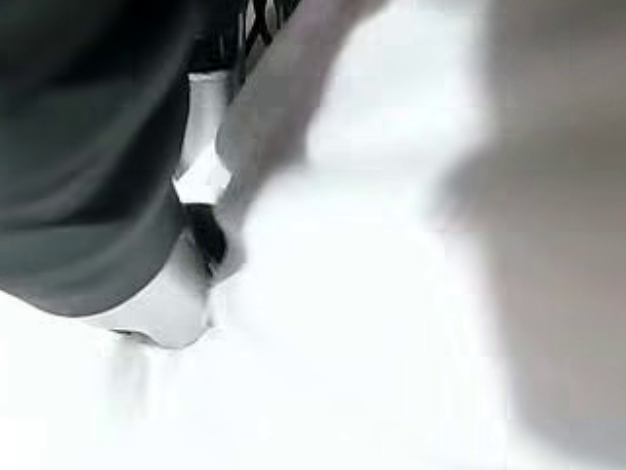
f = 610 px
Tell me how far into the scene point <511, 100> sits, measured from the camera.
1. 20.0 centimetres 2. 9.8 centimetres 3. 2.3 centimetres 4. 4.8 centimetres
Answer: 2
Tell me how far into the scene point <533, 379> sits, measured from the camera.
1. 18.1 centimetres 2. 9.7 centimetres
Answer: 2
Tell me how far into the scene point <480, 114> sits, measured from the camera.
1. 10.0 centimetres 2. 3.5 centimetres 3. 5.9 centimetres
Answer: 1
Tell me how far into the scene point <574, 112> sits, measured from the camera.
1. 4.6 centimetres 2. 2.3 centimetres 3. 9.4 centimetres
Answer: 3
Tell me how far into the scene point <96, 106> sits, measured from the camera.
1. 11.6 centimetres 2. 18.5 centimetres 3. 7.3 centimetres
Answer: 3
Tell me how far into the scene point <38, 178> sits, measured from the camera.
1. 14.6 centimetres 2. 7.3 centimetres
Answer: 2
